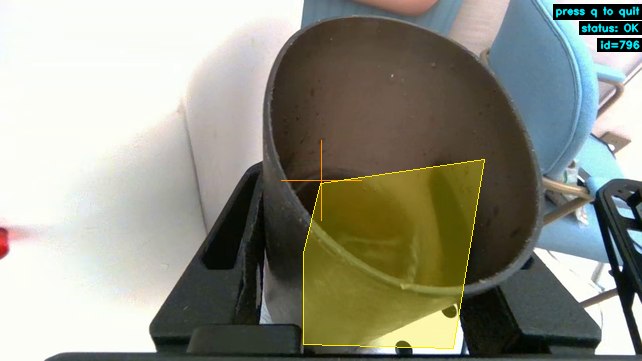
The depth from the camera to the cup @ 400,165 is 10.8 centimeters.
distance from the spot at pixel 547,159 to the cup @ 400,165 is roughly 64.3 centimeters
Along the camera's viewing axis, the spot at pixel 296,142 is 10.1 centimeters out.
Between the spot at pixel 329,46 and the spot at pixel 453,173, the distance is 4.8 centimeters.
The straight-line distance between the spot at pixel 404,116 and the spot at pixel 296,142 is 3.4 centimeters.
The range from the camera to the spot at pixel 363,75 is 9.2 centimeters.
